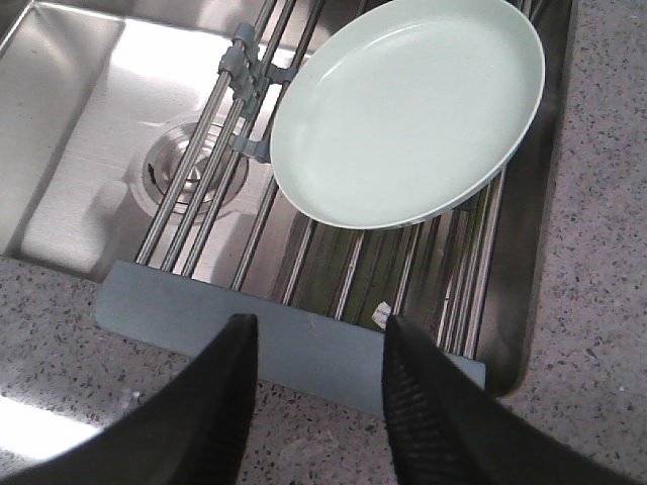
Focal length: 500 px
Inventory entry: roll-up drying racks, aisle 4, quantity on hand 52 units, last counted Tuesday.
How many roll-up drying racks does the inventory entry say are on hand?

52 units

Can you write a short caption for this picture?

A pale oval dish sits on a metal rod rack over a kitchen sink.

does the spot at (183, 71) exceed 30 cm in distance from the camera
Answer yes or no.

Yes.

Nearer to camera: the spot at (202, 56), or the spot at (507, 312)?

Going with the spot at (507, 312).

the depth at the plate near (404, 111)? Answer in cm.

Approximately 34.8 cm.

Depth estimate for the spot at (391, 106), please. Answer in cm.

Approximately 35.5 cm.

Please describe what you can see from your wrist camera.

A pale oval dish rests on a rack of metal rods laid across a stainless steel sink, with a round drain visible below. The rack has a flat grey strip along its near end, and speckled stone countertop surrounds the sink. Two dark gripper fingers reach in from the bottom of the view.

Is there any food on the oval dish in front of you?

No, the dish is empty.

